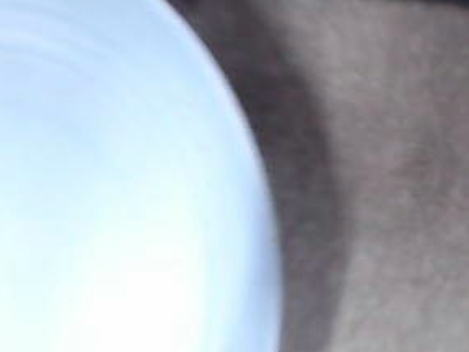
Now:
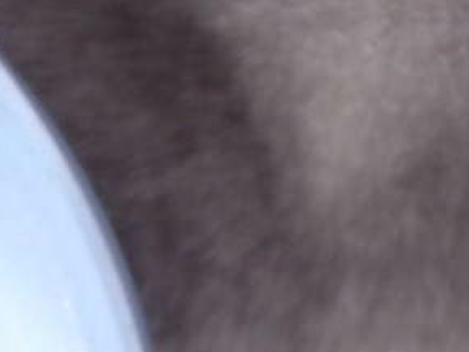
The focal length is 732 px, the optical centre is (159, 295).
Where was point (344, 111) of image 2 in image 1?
[359, 126]
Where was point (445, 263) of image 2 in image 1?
[430, 228]
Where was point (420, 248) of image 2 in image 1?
[413, 218]
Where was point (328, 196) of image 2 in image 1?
[348, 184]
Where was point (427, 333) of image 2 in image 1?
[419, 279]
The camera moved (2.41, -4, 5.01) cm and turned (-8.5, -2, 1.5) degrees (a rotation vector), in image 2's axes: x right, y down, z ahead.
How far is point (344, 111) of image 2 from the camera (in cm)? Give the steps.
Match in image 1: (359, 126)
Lens distortion: small
Corrected for the turn = (359, 126) rotated by (8.5, 2, -1.5) degrees = (391, -2)
Parallax in y = -2 - 111 = -113 px
Pixels from centre = -2 - 295 = -297 px
Depth = (focal length * move down - pixels from centre * move ahead) / parallax = (732 * (-4) - (-297) * 5.01) / (-113) = (-2928 - (-1487.97)) / (-113) = -1440.03 / (-113) = 12.7 cm
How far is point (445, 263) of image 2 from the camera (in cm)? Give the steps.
Match in image 1: (430, 228)
Lens distortion: small
Corrected for the turn = (430, 228) rotated by (8.5, 2, -1.5) degrees = (464, 107)
Parallax in y = 107 - 263 = -156 px
Pixels from centre = 107 - 295 = -188 px
Depth = (focal length * move down - pixels from centre * move ahead) / parallax = (732 * (-4) - (-188) * 5.01) / (-156) = (-2928 - (-941.88)) / (-156) = -1986.12 / (-156) = 12.7 cm
